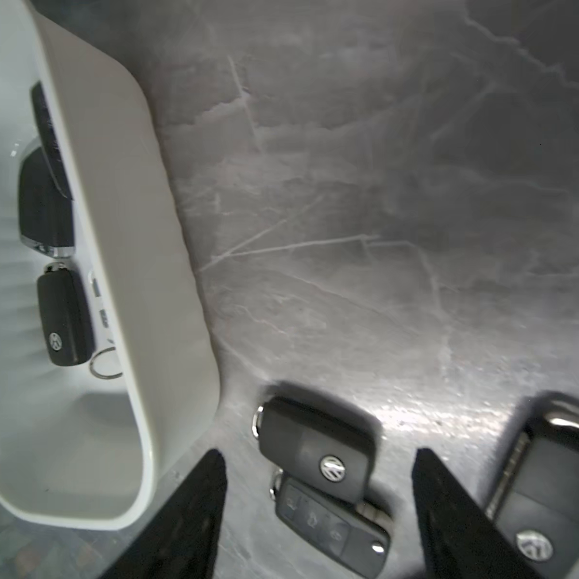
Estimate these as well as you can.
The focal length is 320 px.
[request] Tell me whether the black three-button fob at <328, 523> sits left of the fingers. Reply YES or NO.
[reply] NO.
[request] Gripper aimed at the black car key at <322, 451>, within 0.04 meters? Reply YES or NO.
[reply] NO.
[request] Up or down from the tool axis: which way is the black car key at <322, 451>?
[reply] Down.
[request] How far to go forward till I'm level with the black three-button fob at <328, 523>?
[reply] 0.035 meters.
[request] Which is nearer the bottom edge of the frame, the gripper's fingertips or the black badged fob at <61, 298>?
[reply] The gripper's fingertips.
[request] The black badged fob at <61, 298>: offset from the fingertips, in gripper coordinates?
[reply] Left 0.169 meters, down 0.020 meters, forward 0.131 meters.
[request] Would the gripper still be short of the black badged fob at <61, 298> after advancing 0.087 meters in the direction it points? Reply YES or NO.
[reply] YES.
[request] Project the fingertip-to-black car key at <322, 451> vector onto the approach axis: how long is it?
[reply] 0.048 meters.
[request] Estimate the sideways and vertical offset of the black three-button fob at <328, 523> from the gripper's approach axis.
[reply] Right 0.011 meters, down 0.090 meters.
